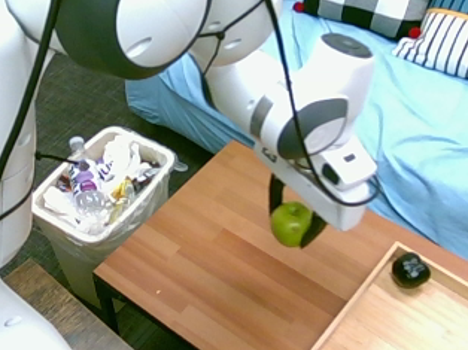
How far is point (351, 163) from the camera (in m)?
0.774
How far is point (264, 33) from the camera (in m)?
0.512
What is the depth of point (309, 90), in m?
0.678
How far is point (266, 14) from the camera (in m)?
0.495
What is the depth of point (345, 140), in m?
0.777
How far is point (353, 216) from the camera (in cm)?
79.8
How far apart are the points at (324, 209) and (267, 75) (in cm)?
23.6
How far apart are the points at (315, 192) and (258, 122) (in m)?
0.192
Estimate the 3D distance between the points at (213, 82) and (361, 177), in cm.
23.0
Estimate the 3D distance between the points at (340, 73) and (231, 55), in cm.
22.3
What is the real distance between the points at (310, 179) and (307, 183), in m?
0.011
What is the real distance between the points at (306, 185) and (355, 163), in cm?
9.7
